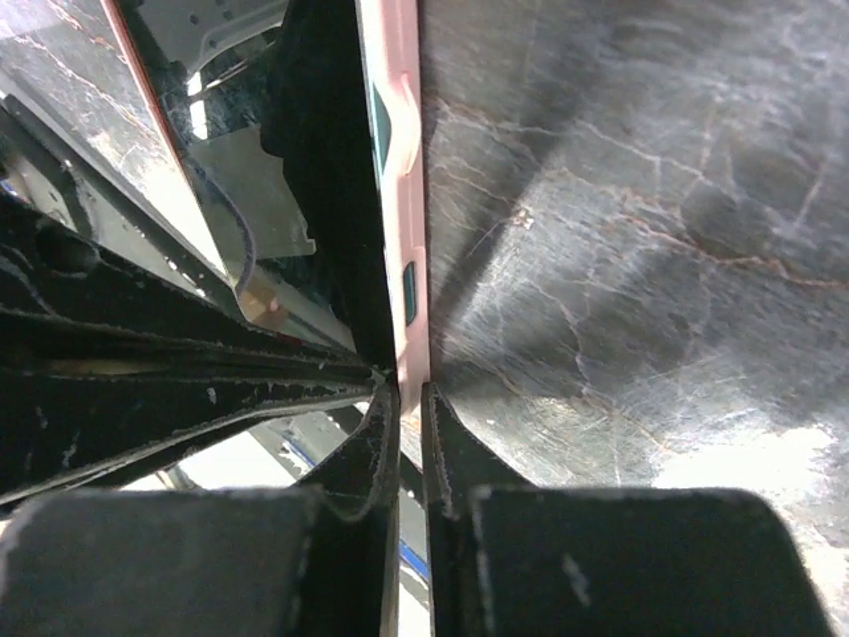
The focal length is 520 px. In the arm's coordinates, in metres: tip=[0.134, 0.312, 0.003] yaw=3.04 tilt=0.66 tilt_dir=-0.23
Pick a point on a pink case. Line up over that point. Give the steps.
Pink case: at (390, 23)
Where the gripper would land: (415, 392)
Gap right in the picture: about 0.000 m
Gap up in the picture: about 0.098 m
Picture right, in the arm's axes = (cos(yaw), sin(yaw)) = (cos(3.04), sin(3.04)) = (-0.995, 0.101)
Picture up, in the arm's axes = (-sin(yaw), cos(yaw)) = (-0.101, -0.995)
Move = gap right * picture right + gap up * picture up = 0.000 * (-0.995, 0.101) + 0.098 * (-0.101, -0.995) = (-0.010, -0.098) m
Goal = tip + move = (0.134, 0.312) + (-0.010, -0.098) = (0.124, 0.214) m
Length of the move = sqrt((-0.010)^2 + (-0.098)^2) = 0.099 m
Already lined up (within 0.02 m)? 0.099 >= 0.02, so no
